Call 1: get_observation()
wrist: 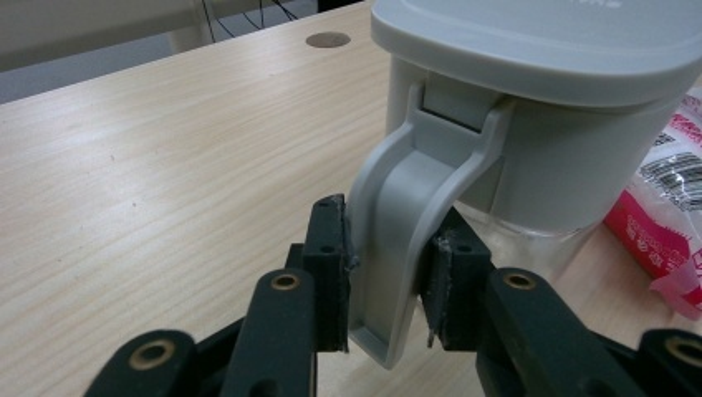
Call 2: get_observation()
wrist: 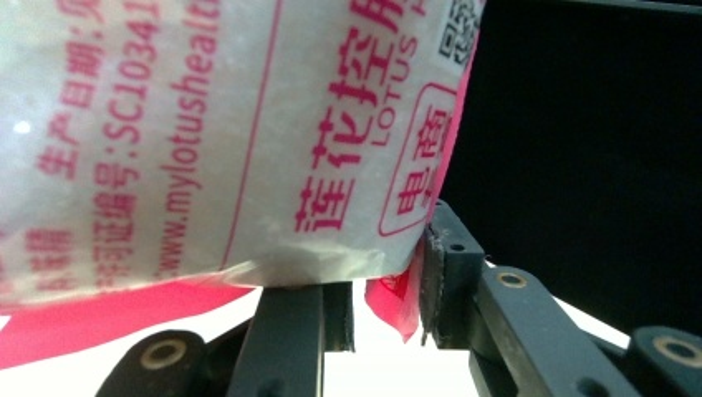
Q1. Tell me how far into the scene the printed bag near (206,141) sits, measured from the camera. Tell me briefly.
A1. The depth is 0.050 meters.

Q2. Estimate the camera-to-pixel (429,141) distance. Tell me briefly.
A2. Estimated at 0.066 meters.

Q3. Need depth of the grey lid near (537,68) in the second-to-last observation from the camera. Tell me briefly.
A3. The camera is 0.059 meters from the grey lid near (537,68) in the second-to-last observation.

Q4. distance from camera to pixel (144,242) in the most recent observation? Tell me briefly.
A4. That's 0.054 meters.

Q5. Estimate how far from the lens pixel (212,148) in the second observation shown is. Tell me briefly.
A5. Approximately 0.050 meters.

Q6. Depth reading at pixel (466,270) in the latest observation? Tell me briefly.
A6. Its depth is about 0.074 meters.

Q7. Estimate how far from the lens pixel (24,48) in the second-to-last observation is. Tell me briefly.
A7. The depth is 1.172 meters.

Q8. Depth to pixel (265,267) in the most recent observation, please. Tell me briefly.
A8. Close to 0.064 meters.

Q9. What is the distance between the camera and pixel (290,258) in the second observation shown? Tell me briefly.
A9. Roughly 0.065 meters.

